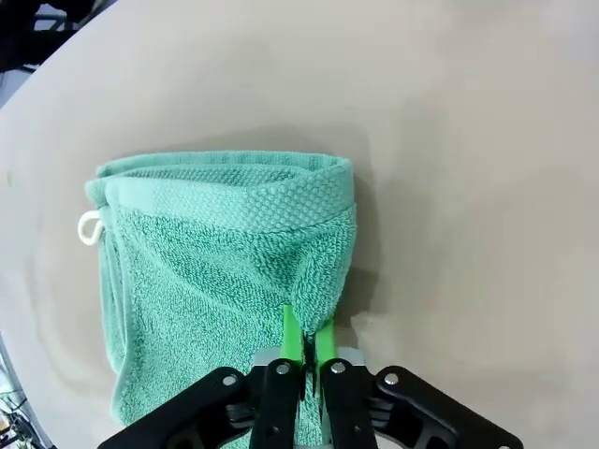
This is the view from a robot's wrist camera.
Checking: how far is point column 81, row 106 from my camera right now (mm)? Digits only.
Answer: 216
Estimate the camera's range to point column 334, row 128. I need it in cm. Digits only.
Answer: 14.8
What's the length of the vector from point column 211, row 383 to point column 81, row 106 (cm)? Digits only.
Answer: 23.9
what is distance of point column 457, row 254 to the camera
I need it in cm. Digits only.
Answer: 13.8
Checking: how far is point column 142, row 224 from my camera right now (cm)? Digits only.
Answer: 16.2
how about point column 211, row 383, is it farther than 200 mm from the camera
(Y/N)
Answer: N.
